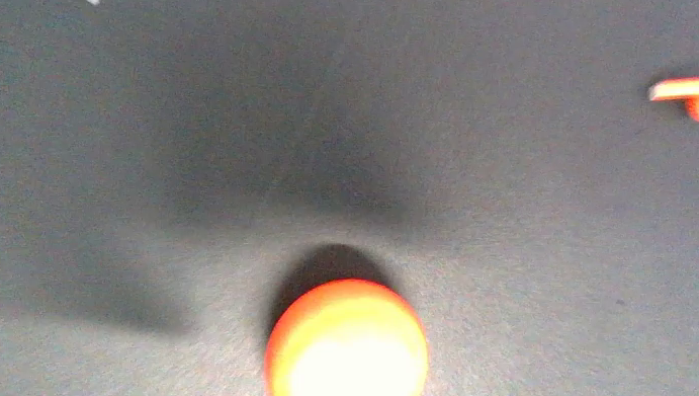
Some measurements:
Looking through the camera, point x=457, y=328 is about 15.6 centimeters away.
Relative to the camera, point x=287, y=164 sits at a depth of 13.5 centimeters.
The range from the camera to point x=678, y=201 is 17.1 centimeters.
